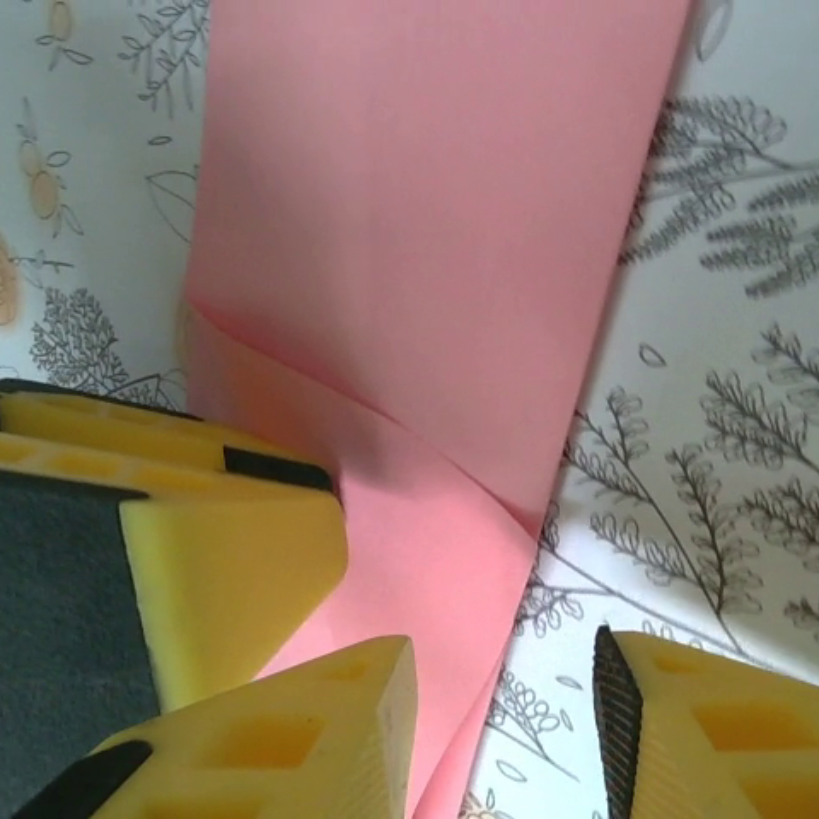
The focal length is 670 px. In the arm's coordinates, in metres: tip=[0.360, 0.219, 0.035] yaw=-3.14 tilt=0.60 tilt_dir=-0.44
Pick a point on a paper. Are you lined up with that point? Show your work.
Paper: pixel (429, 256)
Going straight down, the gripper lands at: (580, 595)
Offset right in the picture ≈ -0.028 m
Offset up in the picture ≈ 0.056 m
Picture right, in the arm's axes = (cos(yaw), sin(yaw)) = (cos(-3.14), sin(-3.14)) = (-1.000, -0.002)
Picture up, in the arm's axes = (-sin(yaw), cos(yaw)) = (0.002, -1.000)
Move = offset right × picture right + offset up × picture up = -0.028 × (-1.000, -0.002) + 0.056 × (0.002, -1.000) = (0.028, -0.056) m
Target = tip + move = (0.360, 0.219) + (0.028, -0.056) = (0.388, 0.163) m
Length of the move = √(0.028² + (-0.056)²) = 0.063 m
Lined up (within 0.02 m)? 0.063 ≥ 0.02, so no
